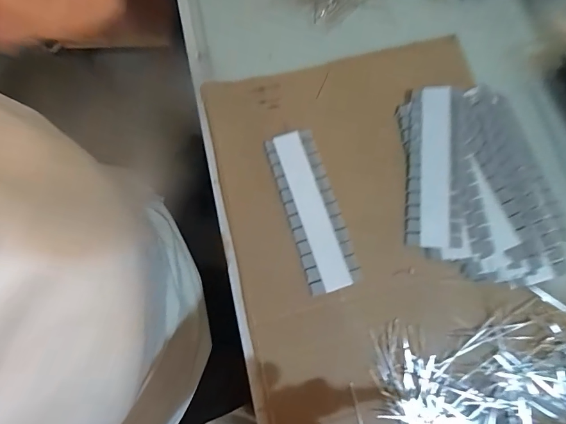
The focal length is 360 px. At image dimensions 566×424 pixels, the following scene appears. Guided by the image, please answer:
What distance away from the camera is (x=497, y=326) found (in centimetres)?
24.8

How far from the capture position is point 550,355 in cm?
24.2

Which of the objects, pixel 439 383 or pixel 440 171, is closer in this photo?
pixel 439 383

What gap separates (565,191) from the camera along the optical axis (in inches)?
10.48

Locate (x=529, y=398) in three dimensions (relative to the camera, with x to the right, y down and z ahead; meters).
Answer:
(0.174, 0.132, 0.238)

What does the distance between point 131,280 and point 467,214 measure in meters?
0.252

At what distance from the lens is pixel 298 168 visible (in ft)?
0.924

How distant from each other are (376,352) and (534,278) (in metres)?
0.129

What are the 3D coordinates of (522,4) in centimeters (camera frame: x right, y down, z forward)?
(21.6, -18.7, 30.5)

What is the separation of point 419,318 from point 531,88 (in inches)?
8.60

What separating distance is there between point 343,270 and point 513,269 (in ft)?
0.403

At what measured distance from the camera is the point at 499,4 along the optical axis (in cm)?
30.9

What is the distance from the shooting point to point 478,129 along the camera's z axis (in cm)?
26.7

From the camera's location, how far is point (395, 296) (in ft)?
0.851

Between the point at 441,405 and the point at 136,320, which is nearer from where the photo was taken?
the point at 441,405

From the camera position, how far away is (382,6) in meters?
0.320

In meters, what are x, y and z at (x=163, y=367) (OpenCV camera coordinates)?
(-0.118, 0.157, 0.371)

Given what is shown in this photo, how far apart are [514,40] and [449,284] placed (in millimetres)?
226

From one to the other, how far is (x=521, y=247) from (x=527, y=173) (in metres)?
0.061

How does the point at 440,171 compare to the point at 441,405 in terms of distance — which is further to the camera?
the point at 440,171

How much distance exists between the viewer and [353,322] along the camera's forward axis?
258 mm
